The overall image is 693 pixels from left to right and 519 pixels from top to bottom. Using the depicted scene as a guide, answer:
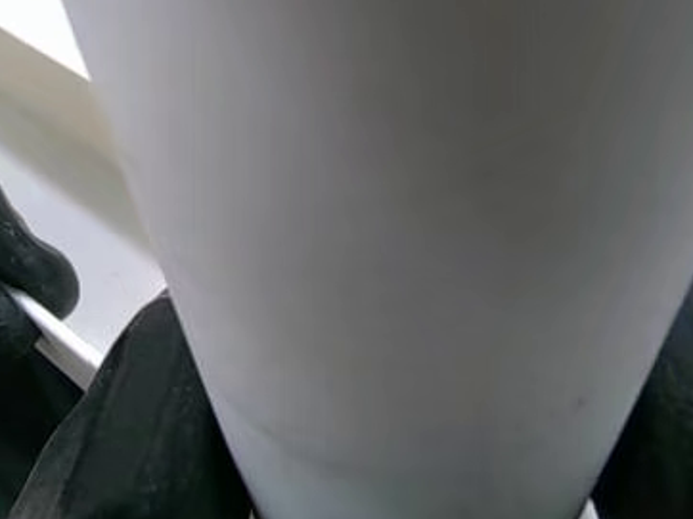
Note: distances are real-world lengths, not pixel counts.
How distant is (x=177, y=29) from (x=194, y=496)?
35 millimetres

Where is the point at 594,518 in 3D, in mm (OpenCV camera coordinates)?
(23, 24, 75)

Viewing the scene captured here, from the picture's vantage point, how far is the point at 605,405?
58 millimetres

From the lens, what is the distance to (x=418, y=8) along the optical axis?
0.128 feet

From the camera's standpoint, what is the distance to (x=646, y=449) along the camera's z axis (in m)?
0.07

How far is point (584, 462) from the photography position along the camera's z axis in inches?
2.46

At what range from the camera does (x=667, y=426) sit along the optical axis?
63mm

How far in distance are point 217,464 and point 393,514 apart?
1.5cm

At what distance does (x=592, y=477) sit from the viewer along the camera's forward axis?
0.218ft

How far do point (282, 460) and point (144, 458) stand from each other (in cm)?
1.0

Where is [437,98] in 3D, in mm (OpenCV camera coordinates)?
(5, -9, 42)

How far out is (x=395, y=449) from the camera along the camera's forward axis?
0.183 feet

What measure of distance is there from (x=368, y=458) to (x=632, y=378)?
20mm

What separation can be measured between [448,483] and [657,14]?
35mm

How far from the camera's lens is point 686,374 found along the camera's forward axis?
0.208ft

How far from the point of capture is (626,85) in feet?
0.14

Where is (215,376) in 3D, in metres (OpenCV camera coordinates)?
(-0.010, 0.009, 0.060)
